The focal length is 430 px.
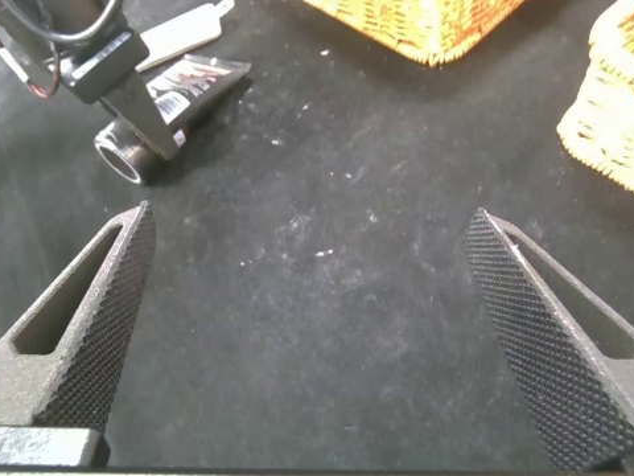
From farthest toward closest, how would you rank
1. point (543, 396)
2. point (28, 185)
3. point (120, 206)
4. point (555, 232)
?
point (28, 185) → point (120, 206) → point (555, 232) → point (543, 396)

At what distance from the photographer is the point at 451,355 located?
22.4 centimetres

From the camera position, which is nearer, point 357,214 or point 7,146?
point 357,214

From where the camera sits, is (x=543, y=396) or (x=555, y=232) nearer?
(x=543, y=396)

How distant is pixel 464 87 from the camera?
29.7cm

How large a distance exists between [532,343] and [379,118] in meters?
0.231

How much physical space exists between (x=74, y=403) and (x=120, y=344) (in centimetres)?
2.5

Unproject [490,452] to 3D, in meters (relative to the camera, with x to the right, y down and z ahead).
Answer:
(0.079, 0.098, 0.202)

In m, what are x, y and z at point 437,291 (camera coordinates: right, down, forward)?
(0.065, 0.029, 0.241)

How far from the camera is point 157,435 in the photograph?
0.791 ft

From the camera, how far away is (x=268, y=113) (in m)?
0.334

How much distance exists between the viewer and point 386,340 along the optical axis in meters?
0.235

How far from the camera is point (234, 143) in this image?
0.328 metres

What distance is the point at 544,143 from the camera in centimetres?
26.5

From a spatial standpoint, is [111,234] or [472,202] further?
[472,202]

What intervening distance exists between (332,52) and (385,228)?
6.52 inches

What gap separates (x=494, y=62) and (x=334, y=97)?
110mm

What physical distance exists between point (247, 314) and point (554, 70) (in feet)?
0.811

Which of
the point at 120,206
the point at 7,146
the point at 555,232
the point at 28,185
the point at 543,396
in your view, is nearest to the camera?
the point at 543,396

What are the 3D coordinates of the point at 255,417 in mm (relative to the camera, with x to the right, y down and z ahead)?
(-34, 99, 234)

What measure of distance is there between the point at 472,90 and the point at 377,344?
0.592ft

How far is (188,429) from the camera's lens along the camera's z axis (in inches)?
9.41

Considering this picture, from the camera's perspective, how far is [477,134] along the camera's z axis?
27.8 centimetres
